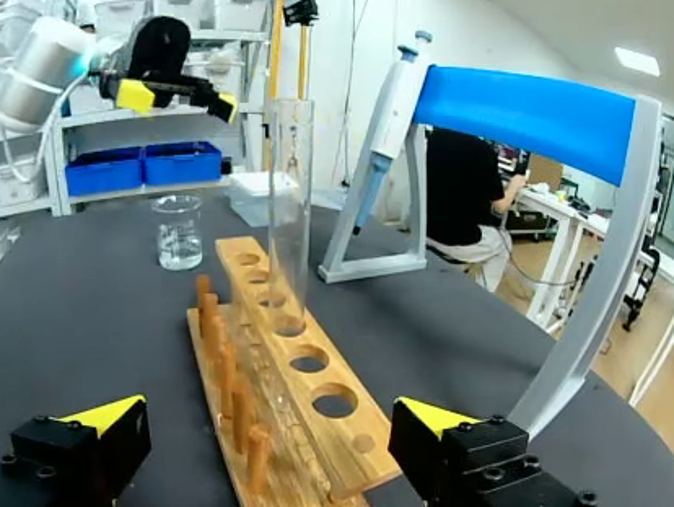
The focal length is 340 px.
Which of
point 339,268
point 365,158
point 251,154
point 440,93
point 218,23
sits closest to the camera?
point 440,93

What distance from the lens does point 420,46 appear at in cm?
29.9

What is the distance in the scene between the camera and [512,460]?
2.80 inches

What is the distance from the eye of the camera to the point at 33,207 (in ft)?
4.17

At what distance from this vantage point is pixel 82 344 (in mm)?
249

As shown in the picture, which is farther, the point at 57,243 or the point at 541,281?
the point at 541,281

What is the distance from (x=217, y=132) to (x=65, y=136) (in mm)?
1030

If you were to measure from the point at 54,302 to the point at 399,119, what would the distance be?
428 mm

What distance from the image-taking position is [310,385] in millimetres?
155

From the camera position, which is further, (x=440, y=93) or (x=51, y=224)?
(x=51, y=224)

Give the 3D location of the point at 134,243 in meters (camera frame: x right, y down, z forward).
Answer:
(-0.306, -0.020, 0.459)

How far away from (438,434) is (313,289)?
32.2cm

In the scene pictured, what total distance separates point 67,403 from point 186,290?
0.639 feet

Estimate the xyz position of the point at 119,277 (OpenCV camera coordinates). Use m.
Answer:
(-0.268, 0.027, 0.366)

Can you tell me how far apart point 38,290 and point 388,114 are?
45.6 centimetres

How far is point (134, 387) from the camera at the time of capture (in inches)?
8.78

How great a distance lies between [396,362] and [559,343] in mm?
154

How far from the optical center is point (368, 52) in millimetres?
2446

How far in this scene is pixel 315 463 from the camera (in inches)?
7.20

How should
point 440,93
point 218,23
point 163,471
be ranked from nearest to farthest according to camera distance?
point 163,471
point 440,93
point 218,23

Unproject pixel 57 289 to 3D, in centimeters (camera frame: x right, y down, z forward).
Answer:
(-33.9, 3.8, 31.8)

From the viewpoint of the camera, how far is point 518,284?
2.36 metres

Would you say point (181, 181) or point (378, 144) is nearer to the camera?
point (378, 144)
